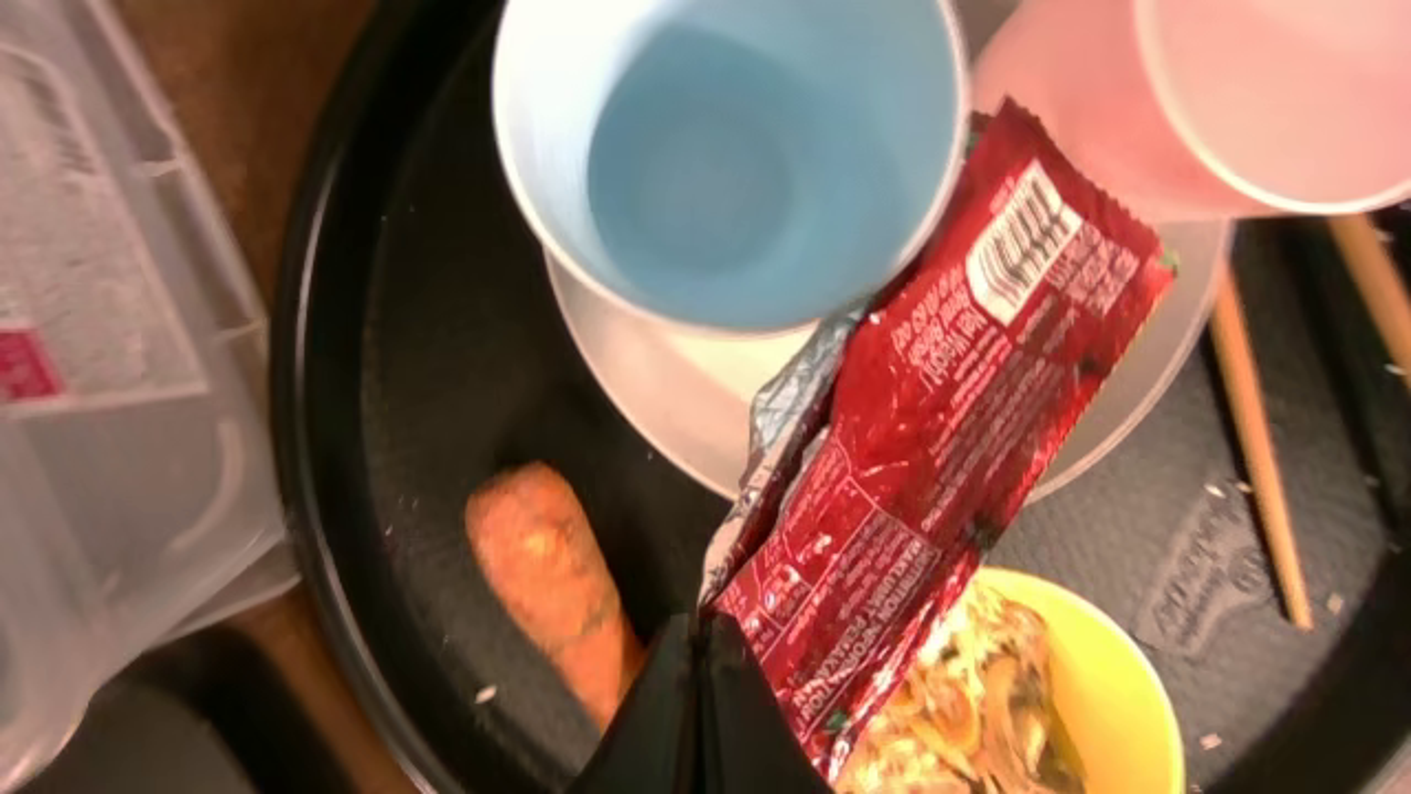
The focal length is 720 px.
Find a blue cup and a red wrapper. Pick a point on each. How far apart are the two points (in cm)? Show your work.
Blue cup: pixel (733, 131), depth ≈ 18.4 cm
Red wrapper: pixel (986, 349), depth ≈ 12.0 cm
Difference in the image plane ≈ 7.3 cm
Depth difference = 18.4 − 12.0 = 6.4 cm
Total distance = √(difference in the image plane² + depth difference²) = √(7.3² + 6.4²) = 9.7 cm
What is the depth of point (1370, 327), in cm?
22.1
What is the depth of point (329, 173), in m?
0.18
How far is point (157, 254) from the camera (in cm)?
17.6
